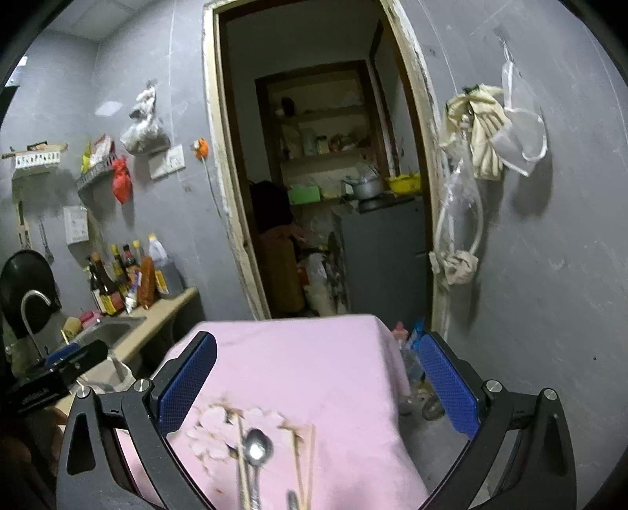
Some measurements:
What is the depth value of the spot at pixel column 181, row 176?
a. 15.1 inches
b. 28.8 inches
b
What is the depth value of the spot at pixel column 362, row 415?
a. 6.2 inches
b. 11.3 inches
b
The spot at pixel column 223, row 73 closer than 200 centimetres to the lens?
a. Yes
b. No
a
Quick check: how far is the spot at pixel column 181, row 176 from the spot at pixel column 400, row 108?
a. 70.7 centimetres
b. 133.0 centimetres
b
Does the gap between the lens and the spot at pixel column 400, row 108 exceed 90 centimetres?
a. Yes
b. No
a
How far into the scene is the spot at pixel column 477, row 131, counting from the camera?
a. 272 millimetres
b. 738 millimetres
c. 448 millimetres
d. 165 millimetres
c
